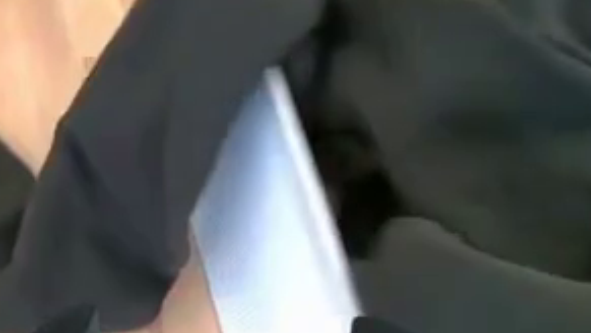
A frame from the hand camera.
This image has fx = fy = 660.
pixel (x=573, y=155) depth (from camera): 32.0 cm
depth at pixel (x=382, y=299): 28.2 cm
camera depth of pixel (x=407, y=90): 31.1 cm
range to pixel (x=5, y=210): 44.6 cm
